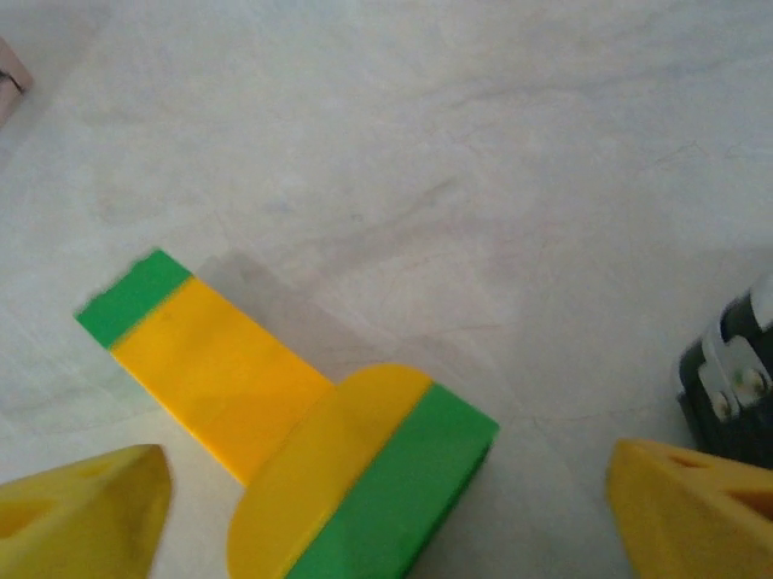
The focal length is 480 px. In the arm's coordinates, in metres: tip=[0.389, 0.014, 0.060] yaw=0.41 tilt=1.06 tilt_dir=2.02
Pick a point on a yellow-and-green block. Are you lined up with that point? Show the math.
Yellow-and-green block: pixel (302, 422)
Spot straight below the gripper: (392, 486)
Error right in the image ≈ -0.022 m
Error up in the image ≈ 0.015 m
Image right, in the arm's axes = (cos(yaw), sin(yaw)) = (cos(0.41), sin(0.41)) = (0.917, 0.399)
Image up, in the arm's axes = (-sin(yaw), cos(yaw)) = (-0.399, 0.917)
Move = error right × image right + error up × image up = -0.022 × (0.917, 0.399) + 0.015 × (-0.399, 0.917) = (-0.026, 0.005) m
Goal = tip + move = (0.389, 0.014) + (-0.026, 0.005) = (0.363, 0.019) m
Distance to move = √((-0.026)² + 0.005²) = 0.026 m
Lined up (within 0.02 m)? 0.026 ≥ 0.02, so no
